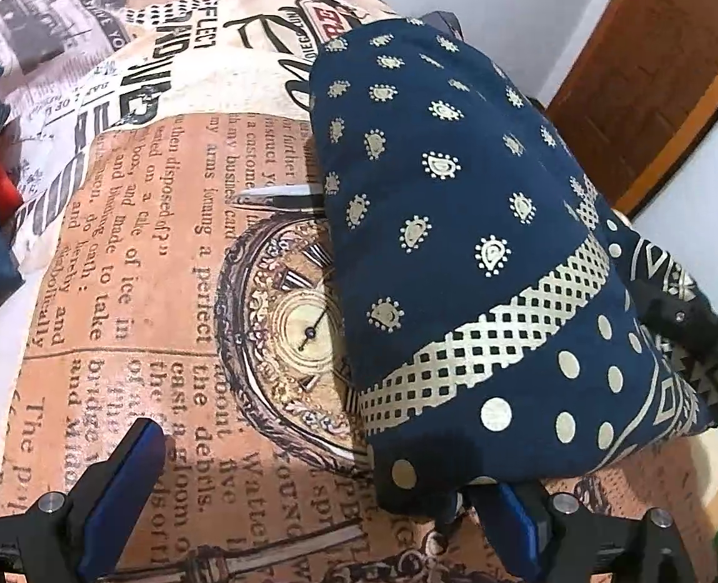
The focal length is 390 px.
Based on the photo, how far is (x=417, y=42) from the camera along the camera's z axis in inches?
5.63

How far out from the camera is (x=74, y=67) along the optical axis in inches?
10.32

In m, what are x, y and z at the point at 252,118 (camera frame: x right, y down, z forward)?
(-0.057, -0.099, 0.197)

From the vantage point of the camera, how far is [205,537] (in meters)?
0.090

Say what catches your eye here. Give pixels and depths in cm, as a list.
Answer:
- newspaper-print bedsheet (154, 303): 13.3 cm
- navy printed garment (460, 242): 9.9 cm

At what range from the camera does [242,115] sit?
0.641ft

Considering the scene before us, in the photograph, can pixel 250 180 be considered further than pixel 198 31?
No

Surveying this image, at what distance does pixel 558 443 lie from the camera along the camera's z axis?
8.0 centimetres

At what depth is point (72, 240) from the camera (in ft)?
0.475

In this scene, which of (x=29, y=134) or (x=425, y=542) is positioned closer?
(x=425, y=542)

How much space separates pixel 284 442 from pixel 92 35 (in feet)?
1.471

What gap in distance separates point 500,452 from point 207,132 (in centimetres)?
19.7

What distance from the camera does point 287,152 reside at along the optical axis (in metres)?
0.193

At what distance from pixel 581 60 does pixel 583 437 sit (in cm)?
201.8

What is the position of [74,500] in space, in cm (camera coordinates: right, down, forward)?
(-6.1, 4.6, 5.8)

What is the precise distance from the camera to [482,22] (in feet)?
4.122

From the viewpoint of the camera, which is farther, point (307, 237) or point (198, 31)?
point (198, 31)

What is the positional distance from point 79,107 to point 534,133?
11.45 inches
